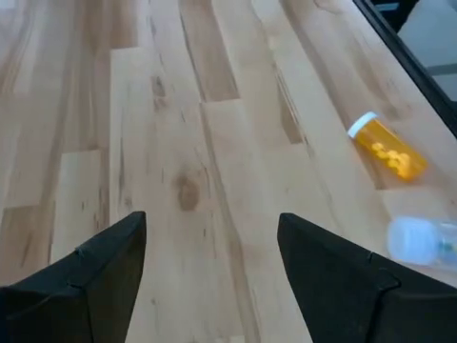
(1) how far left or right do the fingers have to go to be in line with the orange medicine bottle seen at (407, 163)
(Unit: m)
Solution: For the orange medicine bottle seen at (407, 163): 0.17 m to the right.
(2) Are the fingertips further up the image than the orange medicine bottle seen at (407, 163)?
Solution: No.
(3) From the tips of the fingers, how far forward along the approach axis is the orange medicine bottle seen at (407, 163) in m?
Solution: Looks like 0.14 m.
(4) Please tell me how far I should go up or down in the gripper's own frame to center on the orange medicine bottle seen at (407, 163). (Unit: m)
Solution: The up/down move of the end effector in its own frame that lines it up with the orange medicine bottle seen at (407, 163) is 0.02 m down.
